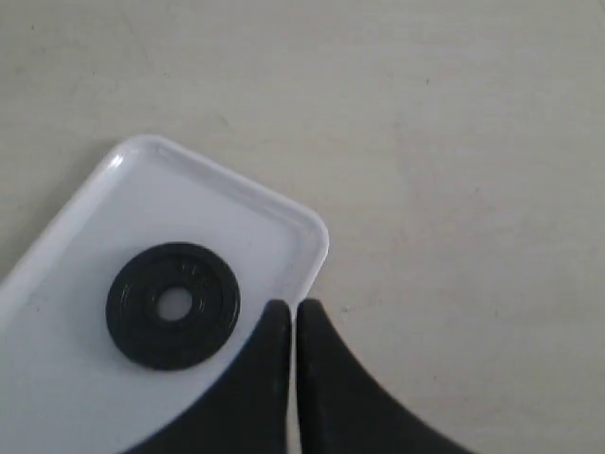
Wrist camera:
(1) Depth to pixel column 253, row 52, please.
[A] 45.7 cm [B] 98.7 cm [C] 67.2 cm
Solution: A
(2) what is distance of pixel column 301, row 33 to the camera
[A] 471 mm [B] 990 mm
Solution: A
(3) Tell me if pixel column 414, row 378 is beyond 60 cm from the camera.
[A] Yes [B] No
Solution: B
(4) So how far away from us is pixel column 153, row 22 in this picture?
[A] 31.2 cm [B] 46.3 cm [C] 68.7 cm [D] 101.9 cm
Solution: B
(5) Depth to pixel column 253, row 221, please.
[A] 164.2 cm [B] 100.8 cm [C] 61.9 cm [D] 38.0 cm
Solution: D
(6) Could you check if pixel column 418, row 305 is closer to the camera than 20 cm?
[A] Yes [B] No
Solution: B
